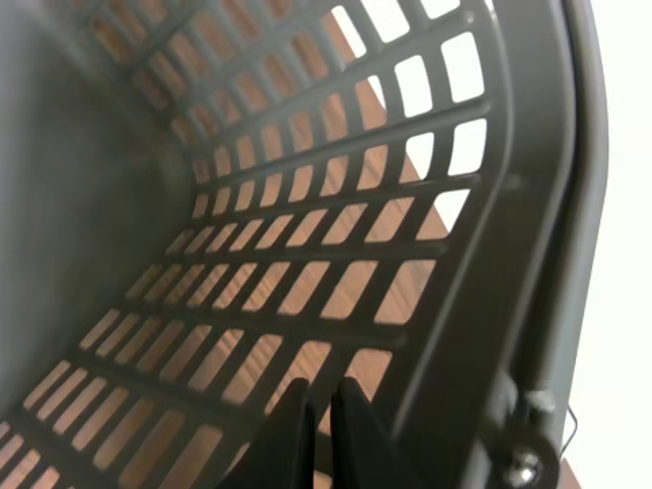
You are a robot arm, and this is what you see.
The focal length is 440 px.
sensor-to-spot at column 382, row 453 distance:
2.4 in
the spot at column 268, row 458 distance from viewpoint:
2.4 in
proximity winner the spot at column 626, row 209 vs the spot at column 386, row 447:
The spot at column 386, row 447
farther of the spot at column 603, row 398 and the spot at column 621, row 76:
The spot at column 603, row 398
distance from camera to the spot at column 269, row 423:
2.8 in
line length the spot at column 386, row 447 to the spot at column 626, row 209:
20.6 in
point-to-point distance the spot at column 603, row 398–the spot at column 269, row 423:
30.5 in
